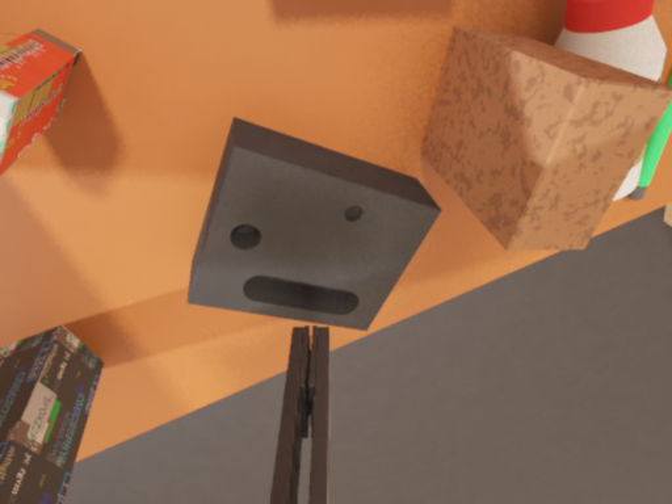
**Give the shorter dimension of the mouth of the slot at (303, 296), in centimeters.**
1.7cm.

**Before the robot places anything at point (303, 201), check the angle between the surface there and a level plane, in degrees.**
0°.

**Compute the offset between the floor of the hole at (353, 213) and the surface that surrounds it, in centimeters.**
0.4cm.

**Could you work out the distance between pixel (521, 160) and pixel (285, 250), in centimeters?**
10.4cm.

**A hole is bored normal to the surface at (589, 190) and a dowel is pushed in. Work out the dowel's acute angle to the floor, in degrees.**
90°.

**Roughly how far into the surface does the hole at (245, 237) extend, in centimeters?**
1.4cm.

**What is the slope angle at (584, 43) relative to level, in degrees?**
65°.

